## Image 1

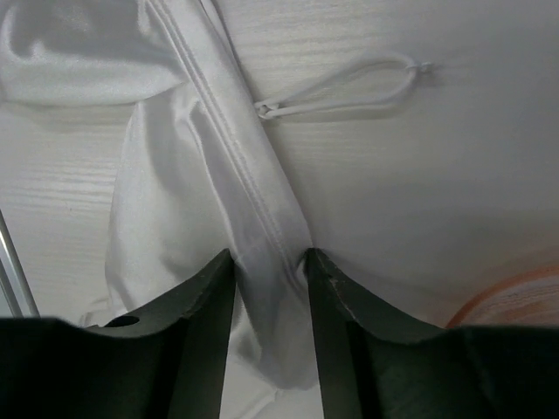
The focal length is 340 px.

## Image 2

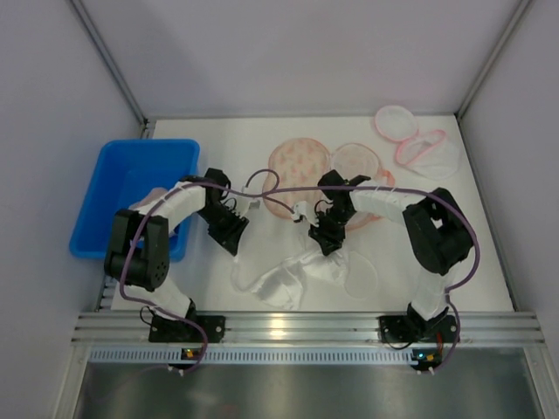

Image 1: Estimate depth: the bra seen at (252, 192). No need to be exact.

14 cm

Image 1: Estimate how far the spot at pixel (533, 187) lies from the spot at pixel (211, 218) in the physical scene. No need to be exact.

12 cm

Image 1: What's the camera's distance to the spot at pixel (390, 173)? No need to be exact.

13 cm

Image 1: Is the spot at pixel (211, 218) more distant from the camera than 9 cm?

Yes

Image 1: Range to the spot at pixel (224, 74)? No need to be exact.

13 cm

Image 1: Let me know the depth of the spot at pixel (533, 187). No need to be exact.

12 cm

